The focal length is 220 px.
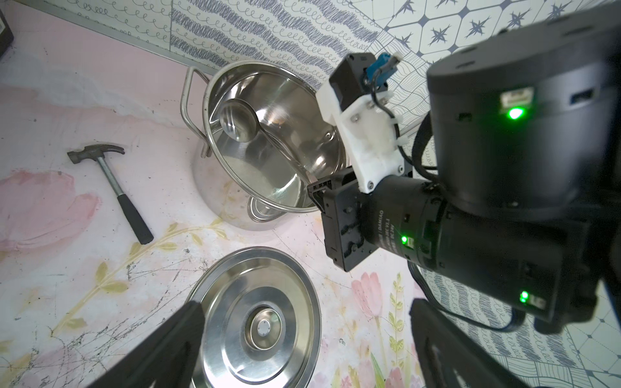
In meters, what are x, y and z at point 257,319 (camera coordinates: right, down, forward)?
(-0.085, 0.213, 0.379)

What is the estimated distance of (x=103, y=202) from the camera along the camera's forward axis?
1.100 ft

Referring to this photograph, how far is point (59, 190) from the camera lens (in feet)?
1.03

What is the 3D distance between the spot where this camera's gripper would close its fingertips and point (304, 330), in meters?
0.40

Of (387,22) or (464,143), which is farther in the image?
(387,22)

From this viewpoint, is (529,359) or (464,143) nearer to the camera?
(464,143)

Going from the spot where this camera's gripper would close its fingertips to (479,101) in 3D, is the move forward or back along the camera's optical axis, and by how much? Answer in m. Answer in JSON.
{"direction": "back", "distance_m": 0.018}

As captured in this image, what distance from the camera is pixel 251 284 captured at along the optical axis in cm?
40.0

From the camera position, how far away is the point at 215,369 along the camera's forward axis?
1.091ft

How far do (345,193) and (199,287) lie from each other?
0.33 m

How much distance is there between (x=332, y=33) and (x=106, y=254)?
0.58 meters

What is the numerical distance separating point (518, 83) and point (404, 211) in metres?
0.09

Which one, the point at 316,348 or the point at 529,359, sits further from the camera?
the point at 529,359

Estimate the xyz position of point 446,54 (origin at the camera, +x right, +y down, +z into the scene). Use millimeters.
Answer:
(377, -339, 584)

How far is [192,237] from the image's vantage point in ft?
1.26

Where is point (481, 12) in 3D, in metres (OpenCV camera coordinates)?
(0.401, -0.378, 0.497)

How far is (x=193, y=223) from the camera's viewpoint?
0.39 metres

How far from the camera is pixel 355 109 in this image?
0.518 ft

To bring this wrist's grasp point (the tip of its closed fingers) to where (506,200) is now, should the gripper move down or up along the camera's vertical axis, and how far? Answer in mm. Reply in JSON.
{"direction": "up", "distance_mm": 46}

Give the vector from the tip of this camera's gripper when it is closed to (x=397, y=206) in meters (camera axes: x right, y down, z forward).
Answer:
(0.062, -0.040, 0.053)

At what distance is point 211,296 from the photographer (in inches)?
14.42

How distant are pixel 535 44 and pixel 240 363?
44.7cm

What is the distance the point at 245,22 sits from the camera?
1.517 feet

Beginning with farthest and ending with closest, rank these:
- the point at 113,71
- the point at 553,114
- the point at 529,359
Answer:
the point at 529,359 > the point at 113,71 > the point at 553,114

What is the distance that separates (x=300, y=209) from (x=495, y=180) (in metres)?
0.25

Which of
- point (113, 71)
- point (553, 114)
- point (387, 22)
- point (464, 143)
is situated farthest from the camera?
point (387, 22)

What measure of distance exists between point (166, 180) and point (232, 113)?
166 millimetres
